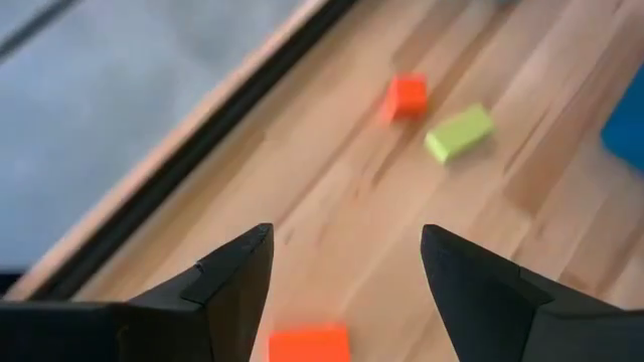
The camera is separated from point (601,137) by 32.1 cm.
The camera is separated from the orange block near (306,343) by 24.7 cm.
The camera is separated from point (506,180) by 30.8 cm.
